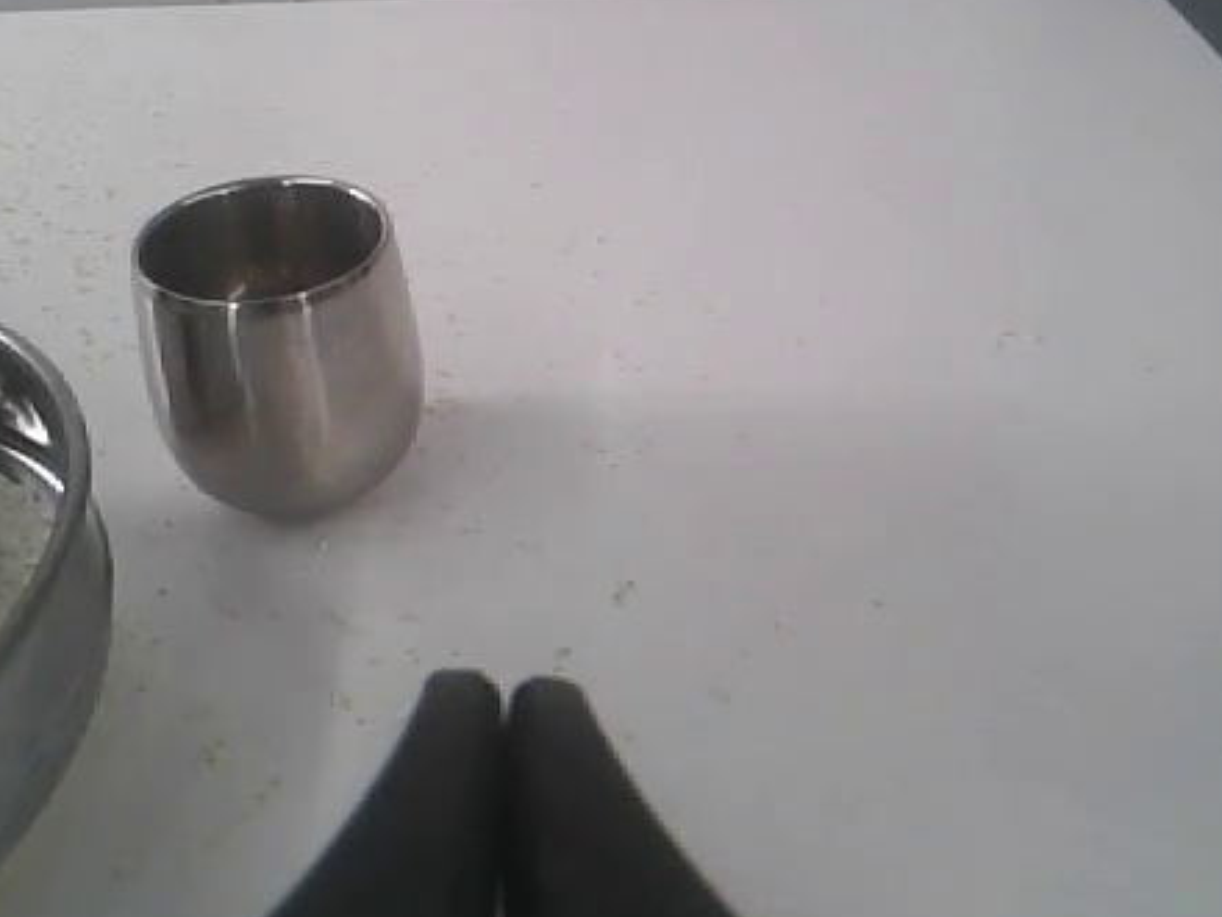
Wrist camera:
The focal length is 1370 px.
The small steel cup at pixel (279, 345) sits 0.35m from the camera.
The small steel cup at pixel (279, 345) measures 0.07m across.
